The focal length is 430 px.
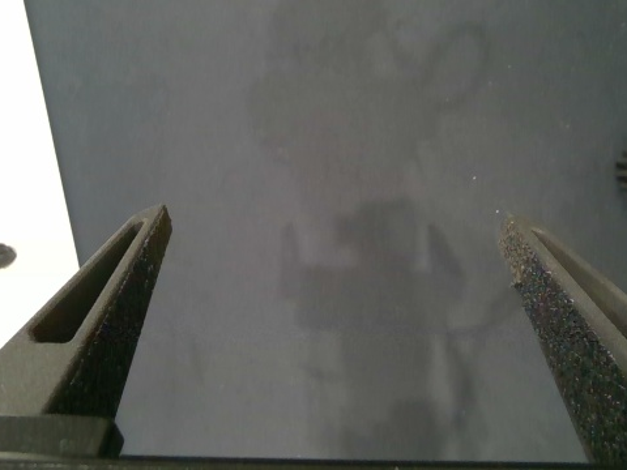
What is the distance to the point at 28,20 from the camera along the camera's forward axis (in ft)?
1.093

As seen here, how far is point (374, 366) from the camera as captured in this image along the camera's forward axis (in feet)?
1.064

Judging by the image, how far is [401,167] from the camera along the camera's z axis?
306 millimetres

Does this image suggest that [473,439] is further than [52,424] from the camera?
Yes

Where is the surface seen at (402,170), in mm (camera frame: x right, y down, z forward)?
(64, -46, 306)

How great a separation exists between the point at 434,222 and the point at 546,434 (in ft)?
0.570

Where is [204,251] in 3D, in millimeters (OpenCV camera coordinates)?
(-87, 13, 333)

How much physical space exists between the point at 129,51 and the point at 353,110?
0.181 metres

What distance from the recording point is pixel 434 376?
318 millimetres

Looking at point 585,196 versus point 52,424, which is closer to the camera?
point 52,424

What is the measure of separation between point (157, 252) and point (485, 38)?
274 mm

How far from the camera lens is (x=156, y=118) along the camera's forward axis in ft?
1.070

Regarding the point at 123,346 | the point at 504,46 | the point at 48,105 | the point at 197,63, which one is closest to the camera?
the point at 123,346

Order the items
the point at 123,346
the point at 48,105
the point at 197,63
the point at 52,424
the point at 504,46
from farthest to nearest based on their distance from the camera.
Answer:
the point at 48,105, the point at 197,63, the point at 504,46, the point at 123,346, the point at 52,424

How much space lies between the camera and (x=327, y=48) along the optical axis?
30.4cm

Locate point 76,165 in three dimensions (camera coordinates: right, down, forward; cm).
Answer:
(-19.5, -5.8, 34.0)

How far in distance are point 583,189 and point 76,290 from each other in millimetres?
311

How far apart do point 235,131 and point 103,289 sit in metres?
0.245

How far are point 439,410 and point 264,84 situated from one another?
0.277m

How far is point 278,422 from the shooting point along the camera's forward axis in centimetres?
34.0

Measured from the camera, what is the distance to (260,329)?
334mm

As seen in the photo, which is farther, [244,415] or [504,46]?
[244,415]

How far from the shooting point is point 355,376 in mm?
327
